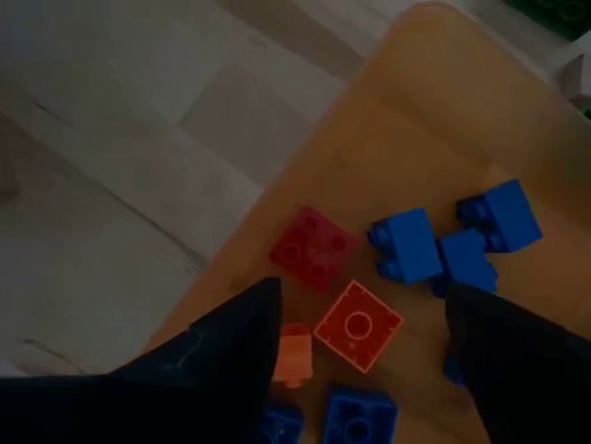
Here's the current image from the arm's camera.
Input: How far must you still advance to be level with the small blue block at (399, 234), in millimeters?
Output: About 75 millimeters along the axis.
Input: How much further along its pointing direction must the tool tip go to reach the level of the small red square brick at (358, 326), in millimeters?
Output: The small red square brick at (358, 326): 65 millimeters.
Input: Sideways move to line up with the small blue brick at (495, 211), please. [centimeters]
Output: I'd say 6.8 centimeters to the right.
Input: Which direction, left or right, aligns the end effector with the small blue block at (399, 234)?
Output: Pretty sure it's right.
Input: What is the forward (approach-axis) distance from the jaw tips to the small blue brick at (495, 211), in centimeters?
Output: Roughly 8.5 centimeters.
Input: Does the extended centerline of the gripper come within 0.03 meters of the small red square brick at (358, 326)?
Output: no
